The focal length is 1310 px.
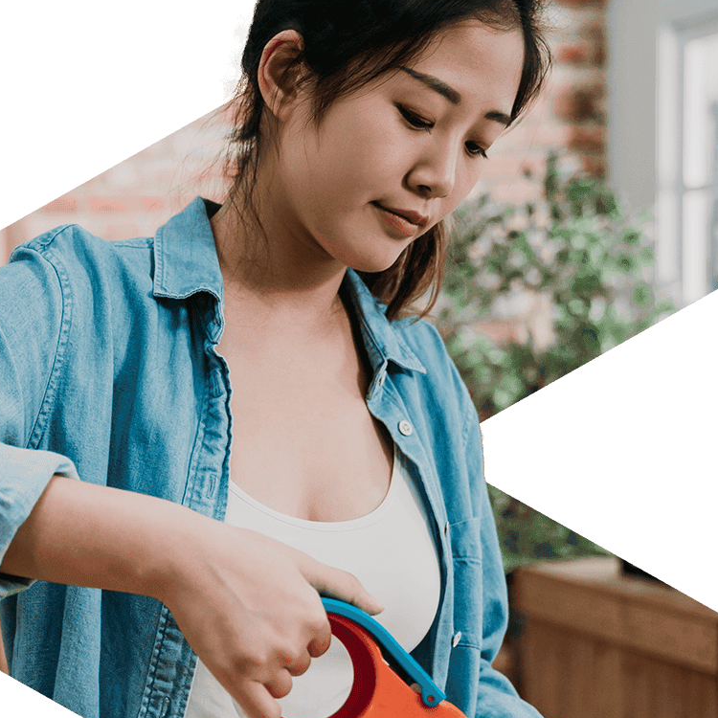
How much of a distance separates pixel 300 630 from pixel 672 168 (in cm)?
76

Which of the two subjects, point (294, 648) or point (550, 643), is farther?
point (550, 643)

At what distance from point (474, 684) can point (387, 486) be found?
0.23 metres

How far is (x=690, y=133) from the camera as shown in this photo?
1.57 metres

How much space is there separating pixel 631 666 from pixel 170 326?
66cm

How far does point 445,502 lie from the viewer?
142cm

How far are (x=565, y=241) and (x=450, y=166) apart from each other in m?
0.32

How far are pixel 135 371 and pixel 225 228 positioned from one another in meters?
0.18

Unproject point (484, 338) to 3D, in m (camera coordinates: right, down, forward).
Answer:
(0.15, -0.02, 1.57)

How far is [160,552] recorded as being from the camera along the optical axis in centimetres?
113

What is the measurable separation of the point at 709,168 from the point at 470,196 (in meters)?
0.30

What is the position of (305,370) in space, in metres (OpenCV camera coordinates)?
(-0.05, 0.01, 1.34)

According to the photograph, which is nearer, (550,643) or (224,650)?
(224,650)

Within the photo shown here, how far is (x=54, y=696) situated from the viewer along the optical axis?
1257 millimetres

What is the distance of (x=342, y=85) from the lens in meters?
1.26

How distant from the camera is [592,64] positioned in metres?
1.54

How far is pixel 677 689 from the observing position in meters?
1.49

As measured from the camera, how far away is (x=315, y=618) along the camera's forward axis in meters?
1.16

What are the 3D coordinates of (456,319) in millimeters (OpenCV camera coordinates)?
(114, -46, 1535)

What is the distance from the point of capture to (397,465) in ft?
4.47

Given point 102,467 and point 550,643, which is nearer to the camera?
point 102,467
